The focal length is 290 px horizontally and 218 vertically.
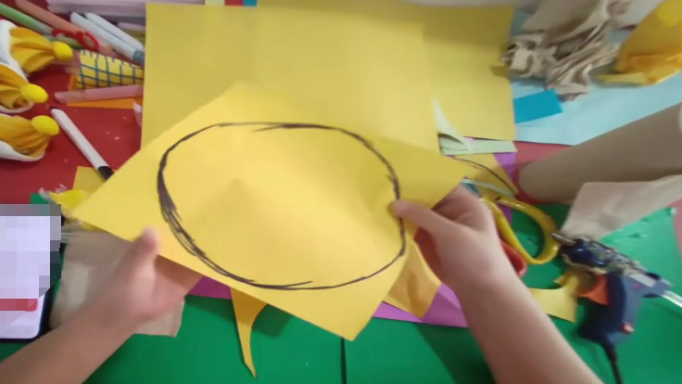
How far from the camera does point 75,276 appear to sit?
0.651 ft

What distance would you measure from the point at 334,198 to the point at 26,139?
0.29 meters

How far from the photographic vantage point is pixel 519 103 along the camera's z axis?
0.43m

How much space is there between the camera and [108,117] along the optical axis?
0.28 metres

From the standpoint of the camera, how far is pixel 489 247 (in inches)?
9.67

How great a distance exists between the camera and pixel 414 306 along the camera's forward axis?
11.17 inches

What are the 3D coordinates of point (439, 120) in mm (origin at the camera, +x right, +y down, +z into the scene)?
(95, -92, 381)

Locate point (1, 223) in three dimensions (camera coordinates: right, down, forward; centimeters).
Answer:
(-29.9, 2.6, 19.0)

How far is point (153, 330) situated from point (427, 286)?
0.27 m

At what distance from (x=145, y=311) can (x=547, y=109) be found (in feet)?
1.65

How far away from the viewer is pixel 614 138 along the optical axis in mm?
358

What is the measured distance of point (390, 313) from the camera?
27.2cm

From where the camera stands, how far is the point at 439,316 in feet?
0.94

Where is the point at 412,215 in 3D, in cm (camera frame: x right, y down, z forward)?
(5.4, 2.7, 25.9)

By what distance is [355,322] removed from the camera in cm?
19.7
